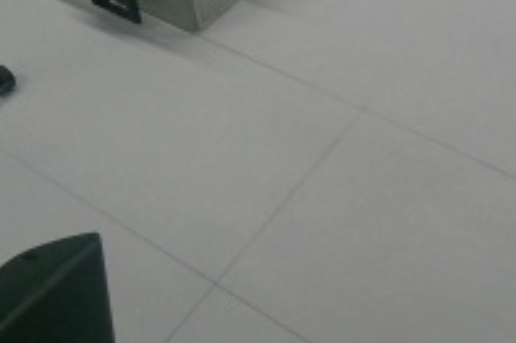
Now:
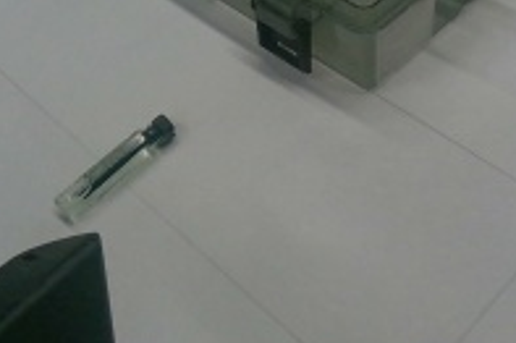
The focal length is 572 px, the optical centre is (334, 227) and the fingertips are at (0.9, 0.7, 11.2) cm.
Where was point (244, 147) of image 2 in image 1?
[82, 89]
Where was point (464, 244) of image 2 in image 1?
[278, 143]
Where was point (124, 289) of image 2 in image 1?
out of view
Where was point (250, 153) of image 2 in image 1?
[87, 93]
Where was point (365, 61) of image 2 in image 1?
[184, 4]
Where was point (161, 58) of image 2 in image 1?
[0, 24]
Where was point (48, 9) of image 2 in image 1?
out of view
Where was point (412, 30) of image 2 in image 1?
out of view
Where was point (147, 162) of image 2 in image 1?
out of view
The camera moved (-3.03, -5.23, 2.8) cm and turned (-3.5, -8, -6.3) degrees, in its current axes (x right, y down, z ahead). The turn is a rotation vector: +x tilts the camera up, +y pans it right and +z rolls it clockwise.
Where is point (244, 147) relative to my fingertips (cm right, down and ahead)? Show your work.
In image 1: (82, 89)
Lens distortion: small
Without the rotation = (82, 89) rotated by (3.5, 8, 6.3) degrees = (186, 37)
Shift in y = 37 - 147 = -110 px
Pixels from centre = 37 - 227 = -190 px
Depth = (focal length · move down - pixels from centre · move ahead) / shift = (572 · (-5.23) - (-190) · 2.8) / (-110) = (-2991.56 - (-532)) / (-110) = -2459.56 / (-110) = 22.4 cm
Right of the camera = (x - centre x) · depth / focal length = (244 - 334) · 22.4 / 572 = -3.5 cm
Down from the camera = (y - centre y) · depth / focal length = (147 - 227) · 22.4 / 572 = -3.1 cm
Offset = (right, down, depth) - fingertips = (-3.5, -3.1, 22.4) - (0.9, 0.7, 11.2) = (-4.4, -3.8, 11.2) cm
Between the fingers? no
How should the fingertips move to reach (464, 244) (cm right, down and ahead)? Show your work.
In image 1: (278, 143)
Lens distortion: small
Without the rotation = (278, 143) rotated by (3.5, 8, 6.3) degrees = (369, 106)
Shift in y = 106 - 244 = -138 px
Pixels from centre = 106 - 227 = -121 px
Depth = (focal length · move down - pixels from centre · move ahead) / shift = (572 · (-5.23) - (-121) · 2.8) / (-138) = (-2991.56 - (-338.8)) / (-138) = -2652.76 / (-138) = 19.2 cm
Right of the camera = (x - centre x) · depth / focal length = (464 - 334) · 19.2 / 572 = 4.4 cm
Down from the camera = (y - centre y) · depth / focal length = (244 - 227) · 19.2 / 572 = 0.6 cm
Offset = (right, down, depth) - fingertips = (4.4, 0.6, 19.2) - (0.9, 0.7, 11.2) = (3.5, -0.1, 8.0) cm
Between the fingers? no
